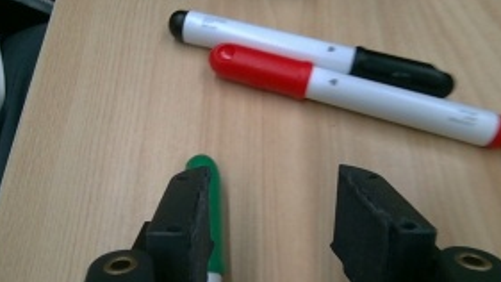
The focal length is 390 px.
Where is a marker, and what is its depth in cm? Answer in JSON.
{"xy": [287, 75], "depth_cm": 17.1}
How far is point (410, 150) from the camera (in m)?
0.172
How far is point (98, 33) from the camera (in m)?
0.197
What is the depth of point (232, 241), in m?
0.153
